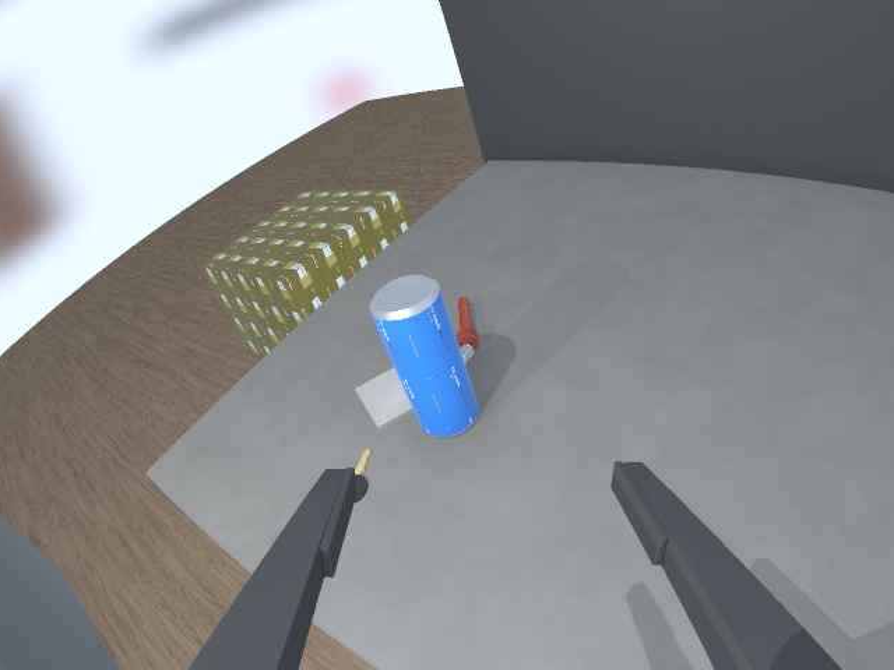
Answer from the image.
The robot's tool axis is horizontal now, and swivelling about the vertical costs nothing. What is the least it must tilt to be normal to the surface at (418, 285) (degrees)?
90
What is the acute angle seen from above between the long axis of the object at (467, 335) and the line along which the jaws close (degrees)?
89
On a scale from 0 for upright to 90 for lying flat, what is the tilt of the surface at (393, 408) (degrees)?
89
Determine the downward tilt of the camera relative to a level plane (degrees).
37
